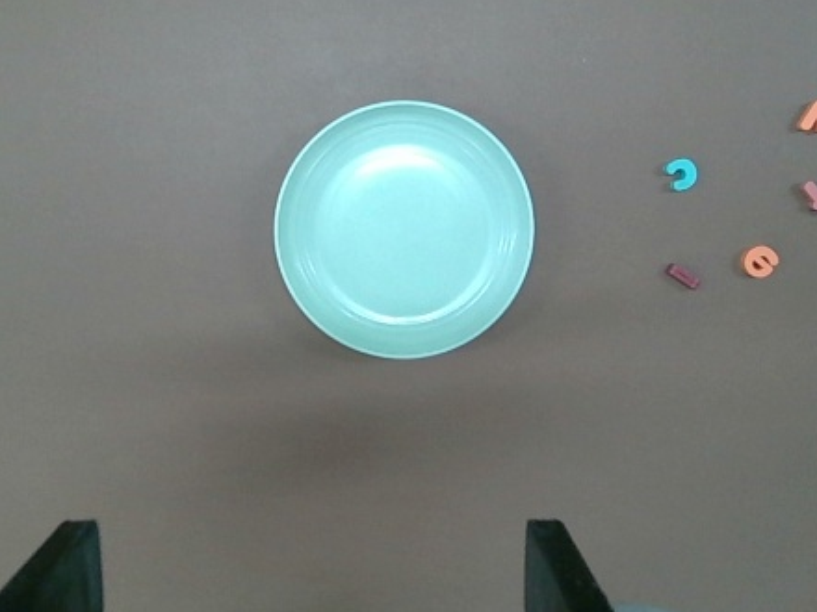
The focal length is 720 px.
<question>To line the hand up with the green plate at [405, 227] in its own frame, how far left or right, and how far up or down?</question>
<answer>right: 45 millimetres, up: 56 millimetres</answer>
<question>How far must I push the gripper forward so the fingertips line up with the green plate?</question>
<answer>408 millimetres</answer>
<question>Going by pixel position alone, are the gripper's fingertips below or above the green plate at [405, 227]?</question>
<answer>below</answer>
